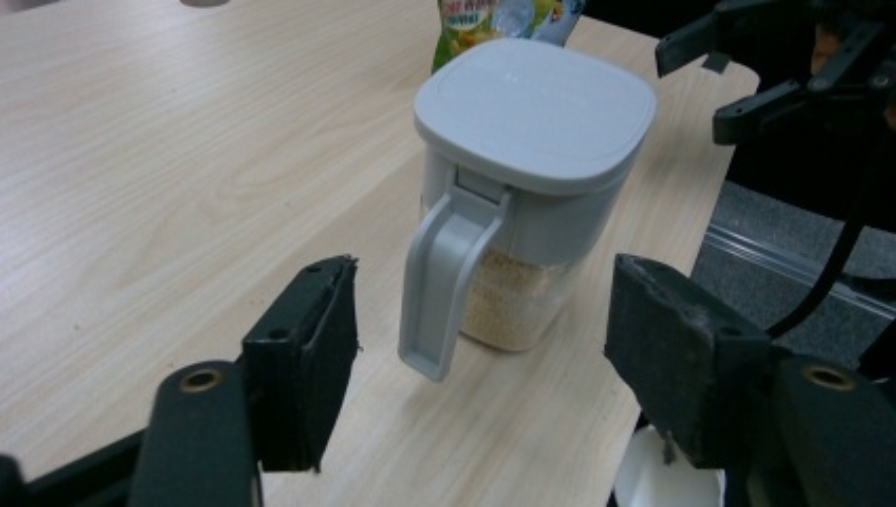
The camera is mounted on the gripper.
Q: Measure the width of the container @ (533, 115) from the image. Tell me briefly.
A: Maybe 0.068 m.
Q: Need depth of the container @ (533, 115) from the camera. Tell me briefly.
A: It's about 0.157 m away.
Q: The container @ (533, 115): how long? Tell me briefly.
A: It's about 0.144 m long.
